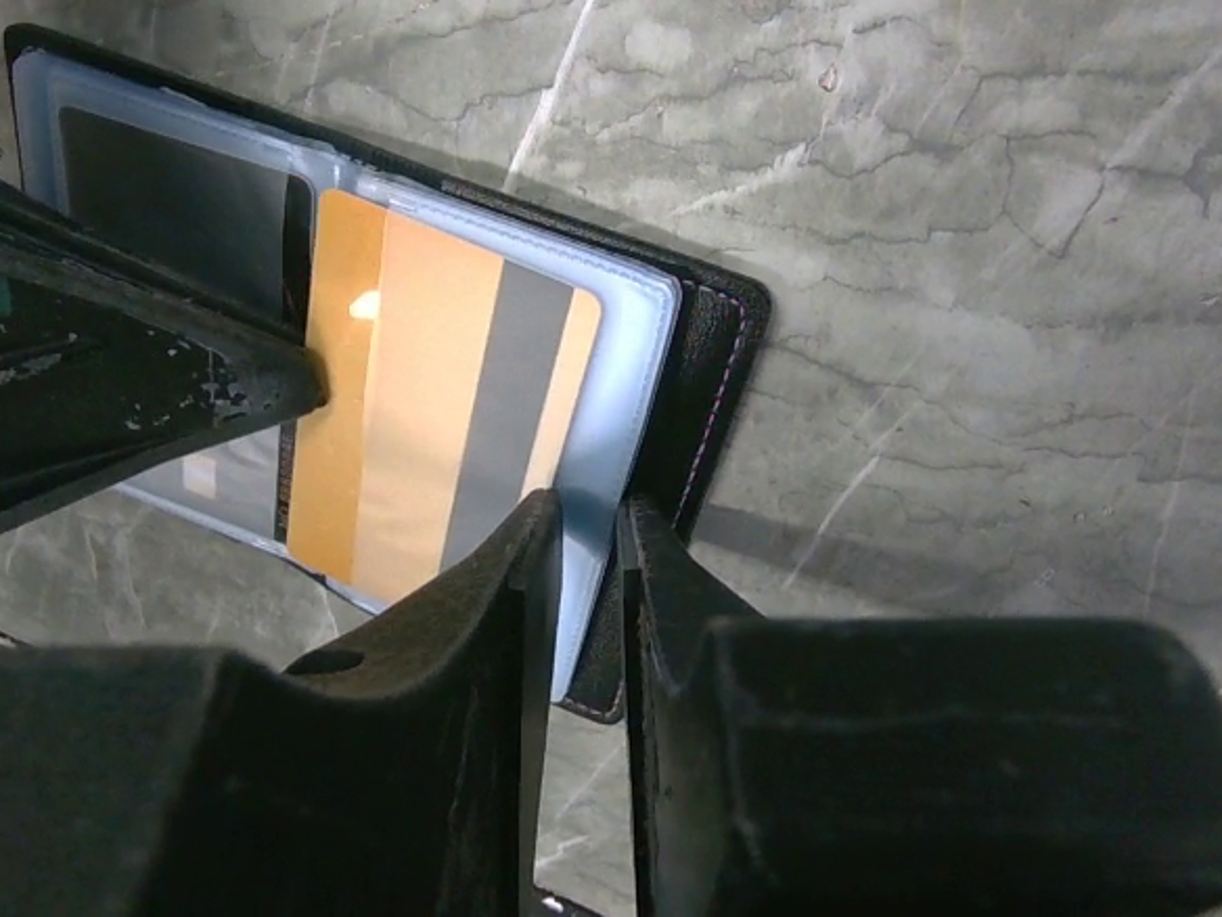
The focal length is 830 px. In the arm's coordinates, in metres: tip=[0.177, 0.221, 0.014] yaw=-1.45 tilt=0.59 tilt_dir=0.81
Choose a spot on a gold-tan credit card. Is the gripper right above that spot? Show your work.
Gold-tan credit card: pixel (400, 400)
Going straight down, the gripper lands at: (603, 501)
Offset right in the image ~ -0.041 m
Offset up in the image ~ 0.014 m
Image right, in the arm's axes = (cos(yaw), sin(yaw)) = (cos(-1.45), sin(-1.45)) = (0.121, -0.993)
Image up, in the arm's axes = (-sin(yaw), cos(yaw)) = (0.993, 0.121)
Move = offset right * image right + offset up * image up = -0.041 * (0.121, -0.993) + 0.014 * (0.993, 0.121) = (0.009, 0.042) m
Target = tip + move = (0.177, 0.221) + (0.009, 0.042) = (0.186, 0.263) m
Length of the move = sqrt(0.009**2 + 0.042**2) = 0.043 m
Lined up (within 0.02 m)? 0.043 >= 0.02, so no
